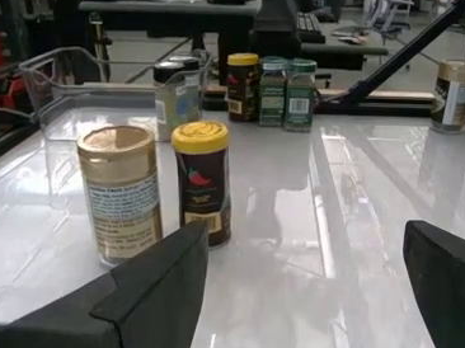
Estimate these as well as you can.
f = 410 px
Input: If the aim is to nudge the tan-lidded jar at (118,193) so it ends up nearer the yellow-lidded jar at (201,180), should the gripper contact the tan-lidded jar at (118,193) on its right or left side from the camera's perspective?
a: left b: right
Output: a
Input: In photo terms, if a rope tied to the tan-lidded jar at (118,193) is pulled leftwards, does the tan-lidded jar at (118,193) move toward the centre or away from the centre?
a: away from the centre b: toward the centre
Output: a
